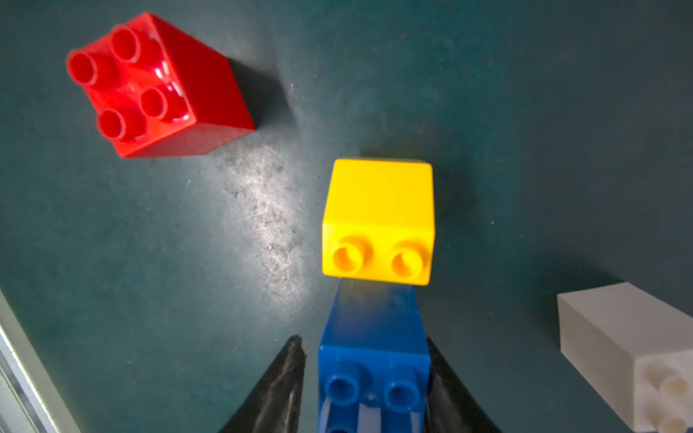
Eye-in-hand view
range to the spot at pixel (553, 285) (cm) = 12.2
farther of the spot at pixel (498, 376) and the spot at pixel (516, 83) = spot at pixel (498, 376)
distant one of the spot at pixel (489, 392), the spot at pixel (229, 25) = spot at pixel (489, 392)
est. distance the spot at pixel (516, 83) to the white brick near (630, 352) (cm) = 10.6
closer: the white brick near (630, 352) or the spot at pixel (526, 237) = white brick near (630, 352)
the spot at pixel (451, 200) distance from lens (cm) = 11.7
